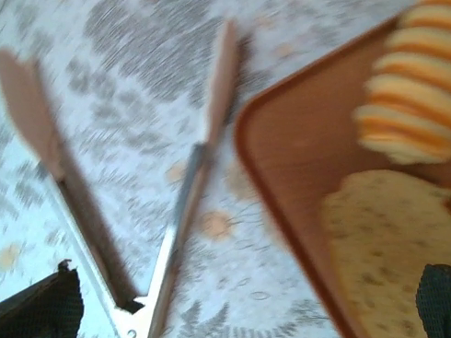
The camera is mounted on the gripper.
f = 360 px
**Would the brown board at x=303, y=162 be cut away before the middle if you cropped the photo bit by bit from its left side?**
no

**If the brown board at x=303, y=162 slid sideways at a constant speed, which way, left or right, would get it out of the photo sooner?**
right

